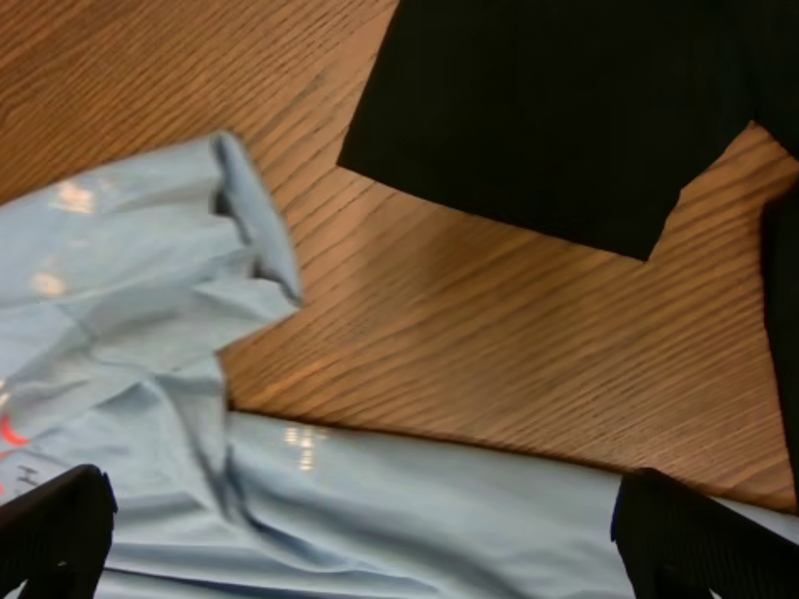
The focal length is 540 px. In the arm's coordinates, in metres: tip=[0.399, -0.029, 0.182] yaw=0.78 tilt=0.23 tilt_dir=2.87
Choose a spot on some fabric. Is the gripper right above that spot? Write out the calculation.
Fabric: at (29, 365)
Spot straight below the gripper: (407, 281)
Error right in the image: about -0.225 m
Error up in the image: about -0.058 m
Image right, in the arm's axes = (cos(yaw), sin(yaw)) = (cos(0.78), sin(0.78)) = (0.711, 0.703)
Image up, in the arm's axes = (-sin(yaw), cos(yaw)) = (-0.703, 0.711)
Move = error right * image right + error up * image up = -0.225 * (0.711, 0.703) + (-0.058) * (-0.703, 0.711) = (-0.119, -0.199) m
Goal = tip + move = (0.399, -0.029) + (-0.119, -0.199) = (0.280, -0.228) m
Length of the move = sqrt((-0.119)^2 + (-0.199)^2) = 0.232 m
Lined up (within 0.02 m)? 0.232 >= 0.02, so no
